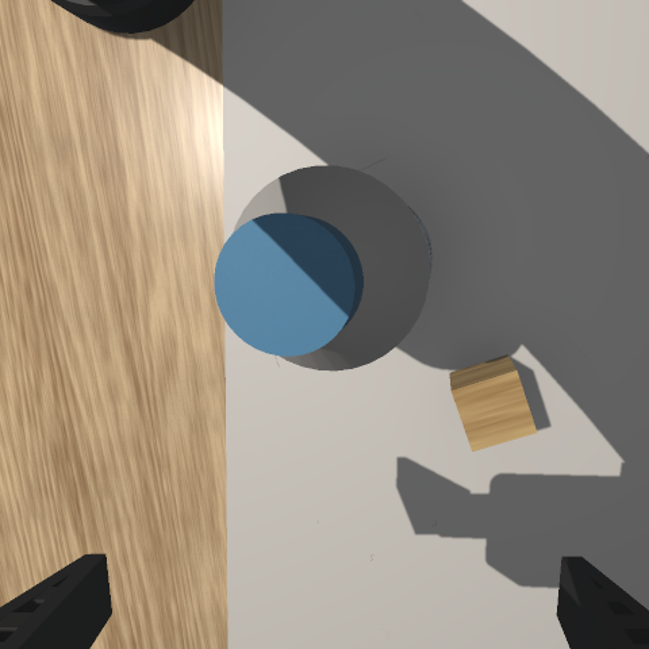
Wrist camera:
Prompt: What is the current distance between the fingertips and the bottle located at (x=319, y=273)?
Response: 69 mm

Prompt: In the picture from the camera on the wrist, what's the up/down difference between pixel (x=200, y=41) and the gripper's direction line?
Response: up by 162 mm

Prompt: Is the cube located at (x=491, y=403) less than 180 mm away from the gripper tips or not? Answer yes or no.
Response: yes

Prompt: On the wrist camera, does the arm need to shift up or down to be pointed dead at pixel (x=273, y=633)?
Response: down

Prompt: If the hand keeps moving straight where it points, how far until the fingertips are level with pixel (x=222, y=218)?
Response: 155 mm

Prompt: For the fingers to point straight at pixel (x=222, y=218), how much horizontal and vertical travel is needed?
Response: left by 68 mm / up by 81 mm

